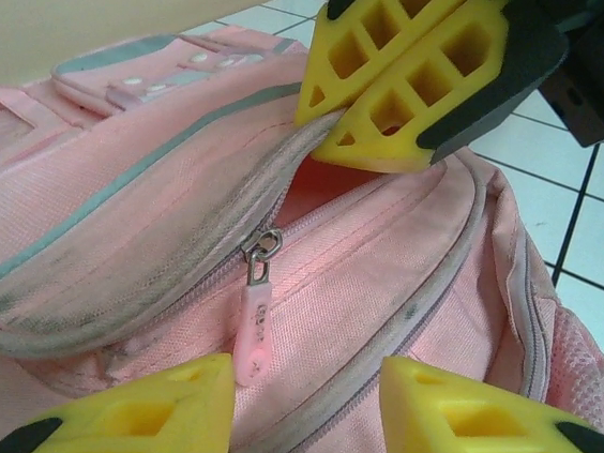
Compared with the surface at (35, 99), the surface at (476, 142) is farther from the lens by 8.7 cm.
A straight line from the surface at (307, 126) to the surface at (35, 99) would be 26.8 cm long.
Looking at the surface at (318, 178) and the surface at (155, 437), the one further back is the surface at (318, 178).
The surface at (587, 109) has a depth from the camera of 13.4 cm.
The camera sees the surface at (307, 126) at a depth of 12.2 cm.
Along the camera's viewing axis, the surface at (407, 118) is 11.7 cm out.
